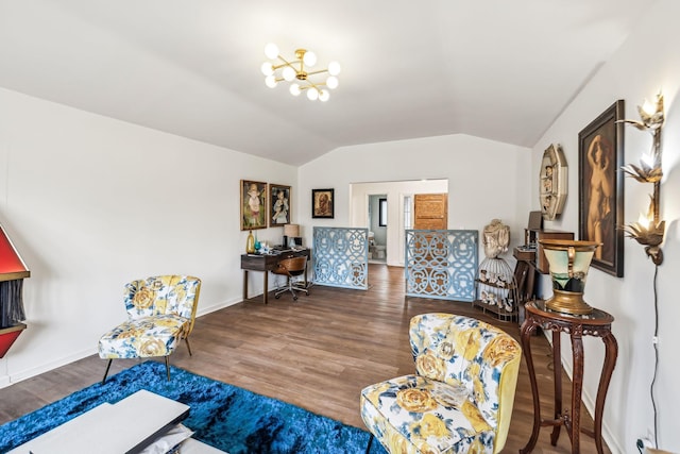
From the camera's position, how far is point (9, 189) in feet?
8.20

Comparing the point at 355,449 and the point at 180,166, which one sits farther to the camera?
the point at 180,166

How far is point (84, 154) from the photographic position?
2967 millimetres

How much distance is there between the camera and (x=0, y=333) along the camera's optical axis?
87.1 inches

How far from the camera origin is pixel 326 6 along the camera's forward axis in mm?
1899

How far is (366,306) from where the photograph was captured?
4703 mm

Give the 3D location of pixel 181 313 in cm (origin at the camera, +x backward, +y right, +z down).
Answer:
(-287, -153, 83)

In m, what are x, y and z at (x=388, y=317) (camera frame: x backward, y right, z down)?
(-4.22, 0.68, 1.28)

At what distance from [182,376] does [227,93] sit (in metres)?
2.85

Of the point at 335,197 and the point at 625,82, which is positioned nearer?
the point at 625,82

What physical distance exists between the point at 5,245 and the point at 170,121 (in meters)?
1.93

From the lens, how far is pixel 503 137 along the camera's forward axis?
14.4 ft

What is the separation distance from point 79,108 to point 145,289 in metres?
1.88

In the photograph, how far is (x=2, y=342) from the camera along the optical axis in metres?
2.25

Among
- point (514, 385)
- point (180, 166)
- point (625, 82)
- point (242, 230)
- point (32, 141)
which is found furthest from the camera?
point (242, 230)

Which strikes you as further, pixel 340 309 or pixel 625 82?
pixel 340 309

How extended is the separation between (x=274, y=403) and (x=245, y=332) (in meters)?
1.55

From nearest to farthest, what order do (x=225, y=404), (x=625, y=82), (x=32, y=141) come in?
(x=625, y=82) < (x=225, y=404) < (x=32, y=141)

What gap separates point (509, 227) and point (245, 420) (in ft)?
14.4

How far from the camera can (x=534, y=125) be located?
346 cm

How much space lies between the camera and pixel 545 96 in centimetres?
264

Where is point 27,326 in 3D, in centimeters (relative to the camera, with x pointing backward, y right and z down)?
(-250, -262, 84)

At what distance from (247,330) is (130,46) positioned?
10.0ft
